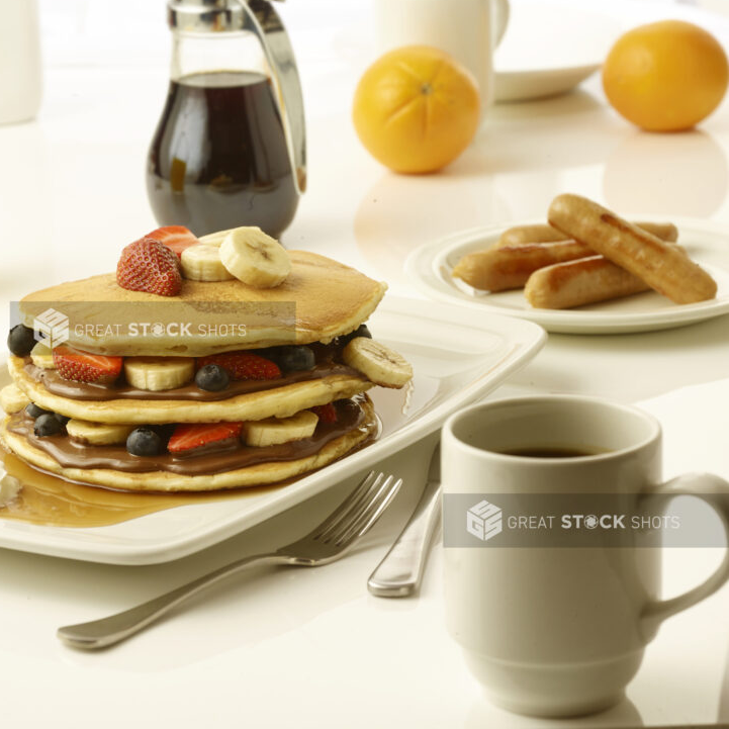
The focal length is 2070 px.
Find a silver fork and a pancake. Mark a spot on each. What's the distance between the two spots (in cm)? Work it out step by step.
Silver fork: at (295, 553), depth ≈ 80.7 cm
Pancake: at (201, 479), depth ≈ 83.8 cm
Difference across the image ≈ 4.5 cm
Depth difference = 83.8 - 80.7 = 3.1 cm
Straight-line distance = sqrt(difference across the image^2 + depth difference^2) = sqrt(4.5^2 + 3.1^2) = 5.5 cm
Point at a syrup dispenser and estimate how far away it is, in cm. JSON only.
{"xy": [229, 110], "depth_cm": 111.1}
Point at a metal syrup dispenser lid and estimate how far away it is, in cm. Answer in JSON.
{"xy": [256, 19], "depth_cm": 108.5}
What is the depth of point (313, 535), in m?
0.819
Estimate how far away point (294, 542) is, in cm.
81.7
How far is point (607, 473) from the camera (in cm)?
68.7
